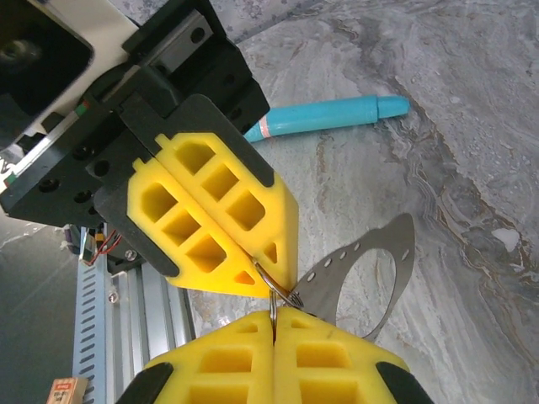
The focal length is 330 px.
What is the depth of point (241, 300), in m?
0.322
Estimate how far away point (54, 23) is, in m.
0.077
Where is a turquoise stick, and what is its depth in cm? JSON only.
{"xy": [329, 118], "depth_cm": 38.9}
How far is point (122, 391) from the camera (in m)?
0.308
